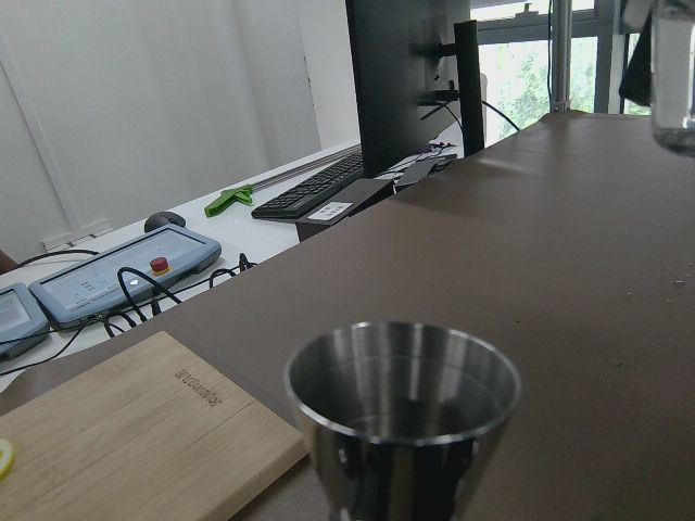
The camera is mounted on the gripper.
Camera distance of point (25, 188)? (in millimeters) That's 2140 mm.
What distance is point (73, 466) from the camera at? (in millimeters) Looks like 373 mm.
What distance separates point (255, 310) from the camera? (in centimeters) Point (255, 310) sits about 56.7 cm away.
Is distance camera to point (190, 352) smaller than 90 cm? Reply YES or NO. YES.
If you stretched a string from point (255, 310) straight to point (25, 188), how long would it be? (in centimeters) About 205.4 cm.
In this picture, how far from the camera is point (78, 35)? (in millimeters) Maybe 2158 mm.
